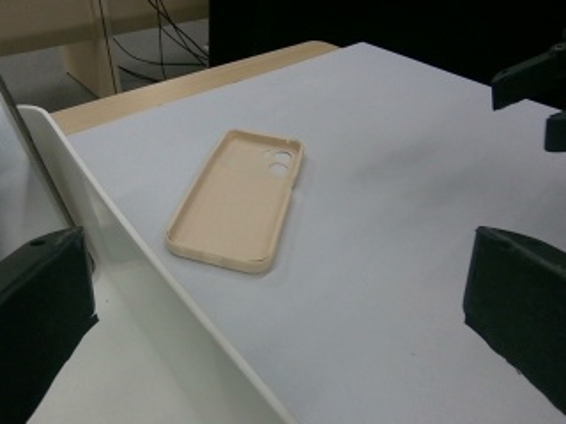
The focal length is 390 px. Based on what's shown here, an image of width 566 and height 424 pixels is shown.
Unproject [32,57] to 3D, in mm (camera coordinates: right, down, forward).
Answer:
(-1451, -901, 2086)

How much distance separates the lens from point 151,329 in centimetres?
20.1

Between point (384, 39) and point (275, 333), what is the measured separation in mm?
1176

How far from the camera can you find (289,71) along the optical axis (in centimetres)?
54.2

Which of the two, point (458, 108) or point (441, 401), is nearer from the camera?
point (441, 401)

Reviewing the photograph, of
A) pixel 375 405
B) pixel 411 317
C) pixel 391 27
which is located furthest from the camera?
pixel 391 27

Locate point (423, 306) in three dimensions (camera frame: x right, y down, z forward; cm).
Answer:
(9.4, 6.4, 26.7)

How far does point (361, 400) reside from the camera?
21.3 cm

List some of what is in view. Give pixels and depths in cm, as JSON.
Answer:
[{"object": "case", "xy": [237, 200], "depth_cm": 32.4}]

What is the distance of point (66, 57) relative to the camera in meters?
1.89

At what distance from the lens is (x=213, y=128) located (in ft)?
1.34

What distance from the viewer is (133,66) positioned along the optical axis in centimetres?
202.0

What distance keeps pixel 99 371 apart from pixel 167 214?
0.13 m

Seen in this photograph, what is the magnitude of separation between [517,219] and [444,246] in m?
0.09

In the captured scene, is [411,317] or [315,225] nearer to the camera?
[411,317]

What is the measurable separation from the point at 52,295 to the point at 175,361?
0.13 metres

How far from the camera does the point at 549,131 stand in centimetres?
22.8

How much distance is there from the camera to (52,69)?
6.526 feet
